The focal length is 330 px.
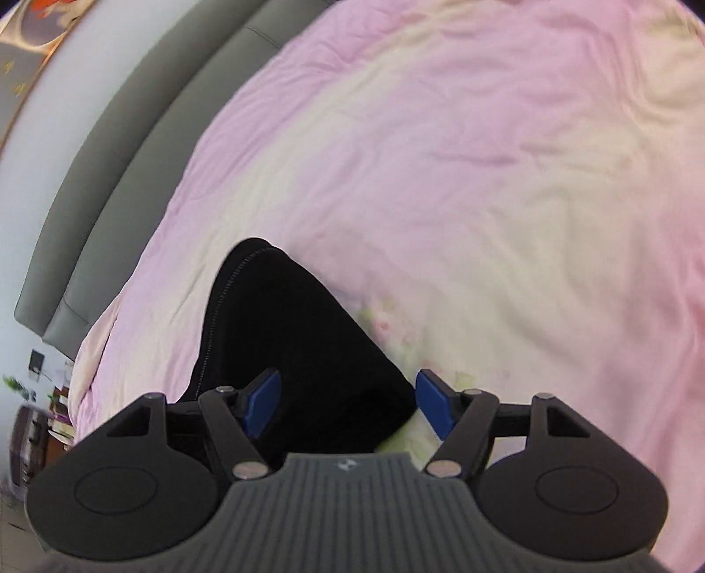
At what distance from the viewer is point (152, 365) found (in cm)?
50.5

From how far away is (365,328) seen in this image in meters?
0.234

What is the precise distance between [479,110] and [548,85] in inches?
2.99

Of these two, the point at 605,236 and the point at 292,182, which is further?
the point at 292,182

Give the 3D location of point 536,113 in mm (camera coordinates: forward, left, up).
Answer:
(213, -156, 154)

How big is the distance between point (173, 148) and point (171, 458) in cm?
114.0

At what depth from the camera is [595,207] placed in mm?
155

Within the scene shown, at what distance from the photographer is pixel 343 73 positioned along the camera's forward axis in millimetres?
535

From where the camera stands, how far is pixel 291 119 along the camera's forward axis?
0.565m

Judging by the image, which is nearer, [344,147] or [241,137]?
[344,147]

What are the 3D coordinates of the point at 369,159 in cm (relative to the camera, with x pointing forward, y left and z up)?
(32.8, -2.0, 14.6)

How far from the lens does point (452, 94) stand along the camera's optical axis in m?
0.292

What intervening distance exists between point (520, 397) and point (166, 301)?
61.2 centimetres

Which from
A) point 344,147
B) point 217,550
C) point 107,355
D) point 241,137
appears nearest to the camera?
point 217,550

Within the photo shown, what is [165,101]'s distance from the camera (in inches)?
33.22

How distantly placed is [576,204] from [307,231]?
25.7 cm

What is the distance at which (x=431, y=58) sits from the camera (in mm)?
350

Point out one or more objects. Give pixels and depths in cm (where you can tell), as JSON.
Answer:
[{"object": "grey padded headboard", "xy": [110, 154], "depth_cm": 86.1}, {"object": "pants", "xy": [287, 335]}, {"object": "cluttered nightstand", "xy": [40, 419]}]
